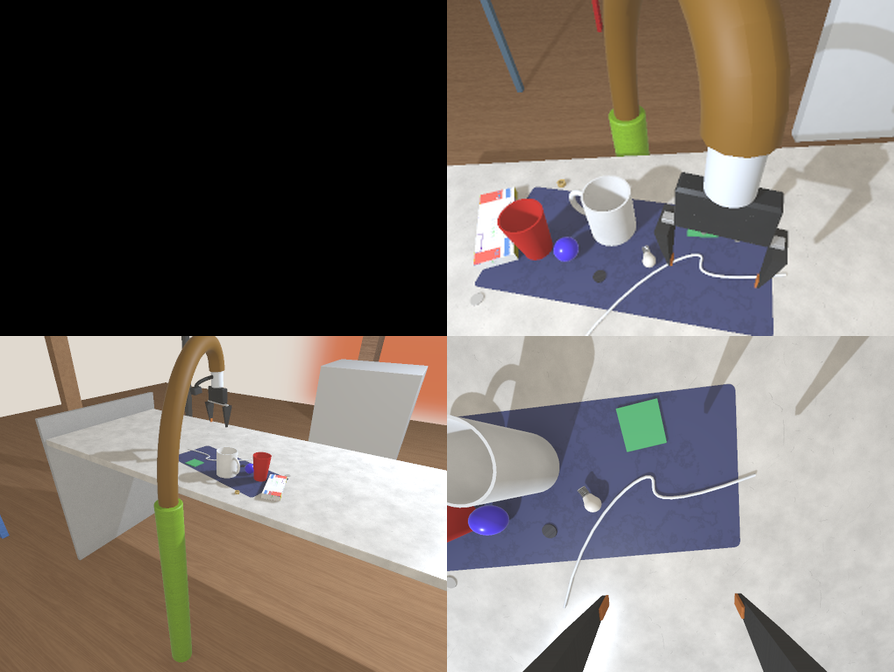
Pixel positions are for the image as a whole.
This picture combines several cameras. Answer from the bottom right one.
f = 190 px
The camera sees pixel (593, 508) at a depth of 251 millimetres.
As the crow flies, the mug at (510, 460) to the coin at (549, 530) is 126 millimetres.
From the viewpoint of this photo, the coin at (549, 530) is 277 millimetres away.
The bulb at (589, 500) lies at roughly 249 millimetres from the camera.
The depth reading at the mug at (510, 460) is 183 millimetres.
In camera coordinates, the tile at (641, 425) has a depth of 244 millimetres.
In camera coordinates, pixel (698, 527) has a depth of 272 millimetres.
